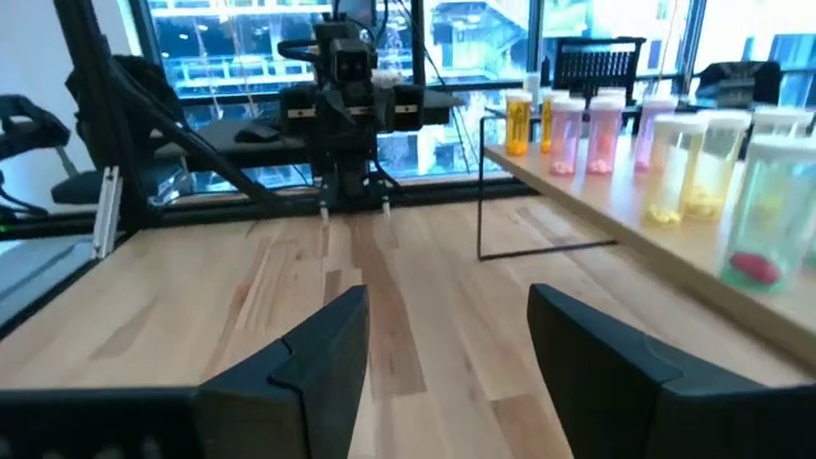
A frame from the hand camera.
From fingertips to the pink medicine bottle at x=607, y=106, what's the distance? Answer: 28.8 cm in a straight line.
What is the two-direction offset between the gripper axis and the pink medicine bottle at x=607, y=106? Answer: The in-plane displacement from the gripper axis to the pink medicine bottle at x=607, y=106 amounts to 14.3 cm to the right and 3.3 cm up.
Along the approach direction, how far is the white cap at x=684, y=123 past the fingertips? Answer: About 13.4 cm.
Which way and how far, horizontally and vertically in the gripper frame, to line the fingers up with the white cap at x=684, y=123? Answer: The in-plane displacement from the gripper axis to the white cap at x=684, y=123 amounts to 13.5 cm to the right and 3.2 cm up.
